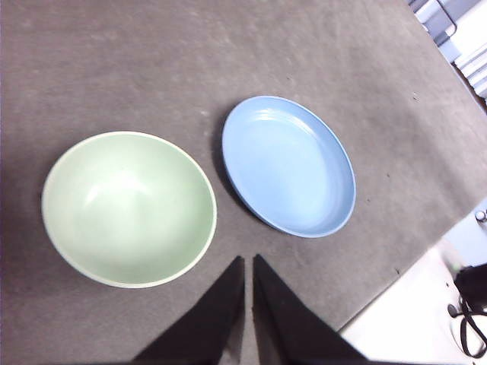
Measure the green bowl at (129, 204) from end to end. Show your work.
True span ≈ 13.7 cm
Opposite edges: (42, 209), (216, 209)
Span in pixels = 216 − 42 = 174 px
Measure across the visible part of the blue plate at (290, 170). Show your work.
True span ≈ 19.8 cm
Opposite edges: (232, 111), (345, 223)
Span in pixels = √((345 − 232)² + (223 − 111)²) = 159 px
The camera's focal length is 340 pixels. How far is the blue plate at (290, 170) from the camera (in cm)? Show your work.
Distance = focal length × true span ÷ span in pixels = 340 × 19.8 ÷ 159 = 42.3 cm
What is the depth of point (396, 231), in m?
0.511
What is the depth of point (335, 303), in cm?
40.0
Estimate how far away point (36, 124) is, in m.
0.325
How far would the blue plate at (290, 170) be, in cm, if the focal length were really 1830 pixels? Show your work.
Distance = focal length × true span ÷ span in pixels = 1830 × 19.8 ÷ 159 = 227.9 cm
